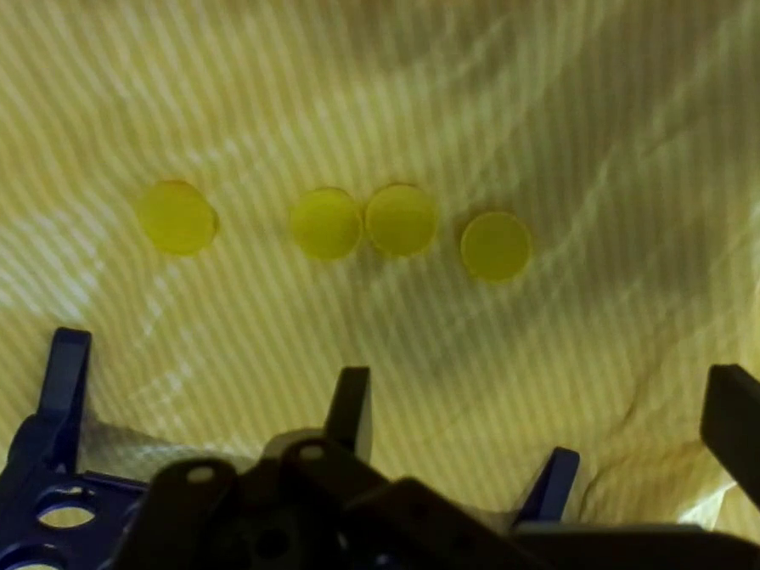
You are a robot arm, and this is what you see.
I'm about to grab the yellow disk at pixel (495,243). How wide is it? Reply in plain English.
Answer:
Measured across, the yellow disk at pixel (495,243) comes to 31 mm.
